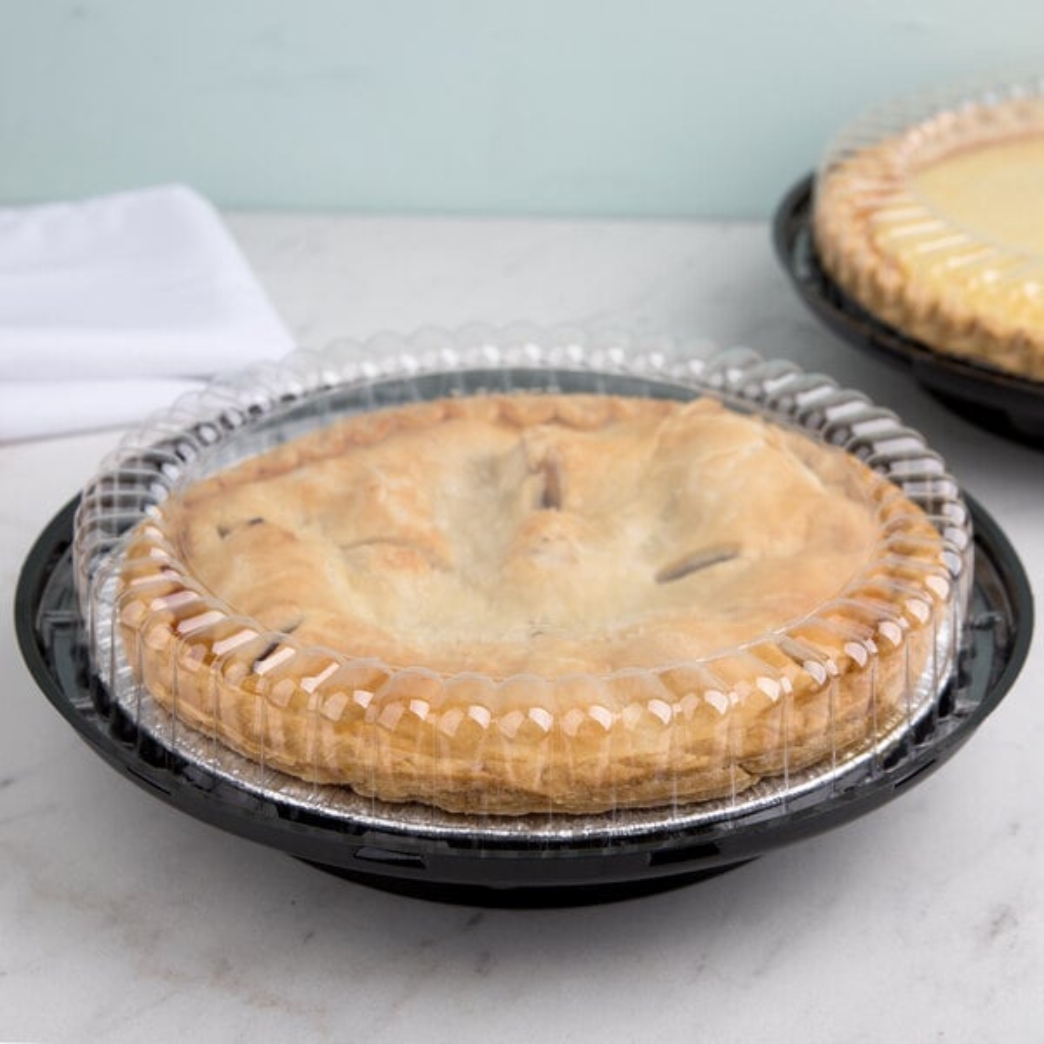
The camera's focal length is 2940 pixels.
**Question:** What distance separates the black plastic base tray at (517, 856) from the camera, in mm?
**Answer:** 734 mm

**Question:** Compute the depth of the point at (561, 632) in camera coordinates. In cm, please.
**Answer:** 80.9 cm

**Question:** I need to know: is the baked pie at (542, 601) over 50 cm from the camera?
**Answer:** yes

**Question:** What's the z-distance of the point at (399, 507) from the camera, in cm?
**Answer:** 86.6 cm

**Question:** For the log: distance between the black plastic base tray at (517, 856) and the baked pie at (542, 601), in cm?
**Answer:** 10.7 cm

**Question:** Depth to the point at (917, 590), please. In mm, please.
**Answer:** 814 mm

